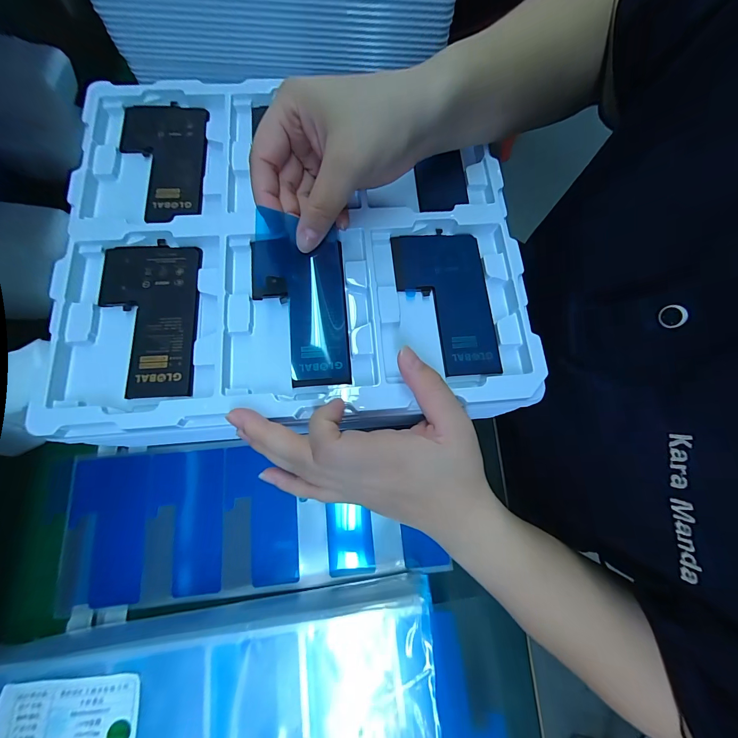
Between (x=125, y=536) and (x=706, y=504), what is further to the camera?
(x=125, y=536)

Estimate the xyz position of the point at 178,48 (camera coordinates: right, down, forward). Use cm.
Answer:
(-18.6, -31.4, 32.8)

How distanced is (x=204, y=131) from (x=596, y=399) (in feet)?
1.15

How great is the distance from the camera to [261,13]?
30.4cm

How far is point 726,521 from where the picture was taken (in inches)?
6.00

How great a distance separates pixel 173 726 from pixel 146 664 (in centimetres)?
3.9

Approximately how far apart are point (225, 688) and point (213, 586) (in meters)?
0.06

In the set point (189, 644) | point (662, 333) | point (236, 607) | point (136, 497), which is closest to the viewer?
point (662, 333)

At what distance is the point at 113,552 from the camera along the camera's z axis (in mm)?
258

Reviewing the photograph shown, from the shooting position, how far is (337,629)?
0.22 metres

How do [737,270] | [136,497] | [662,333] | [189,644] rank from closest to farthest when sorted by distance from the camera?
[737,270], [662,333], [189,644], [136,497]

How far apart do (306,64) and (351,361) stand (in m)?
0.33

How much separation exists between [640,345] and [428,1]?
1.112 feet

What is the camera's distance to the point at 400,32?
317 mm

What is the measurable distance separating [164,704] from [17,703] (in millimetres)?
83

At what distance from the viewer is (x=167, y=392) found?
0.707 ft

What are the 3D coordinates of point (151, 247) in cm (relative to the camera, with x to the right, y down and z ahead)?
(-15.7, -8.8, 24.1)

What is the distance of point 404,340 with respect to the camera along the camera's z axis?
23.2 centimetres

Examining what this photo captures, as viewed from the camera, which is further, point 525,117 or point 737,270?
point 525,117

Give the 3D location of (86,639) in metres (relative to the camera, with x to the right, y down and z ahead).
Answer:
(-0.194, 0.185, 0.230)

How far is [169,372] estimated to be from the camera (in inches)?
8.51

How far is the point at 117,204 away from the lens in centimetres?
24.7

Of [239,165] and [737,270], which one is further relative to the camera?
[239,165]
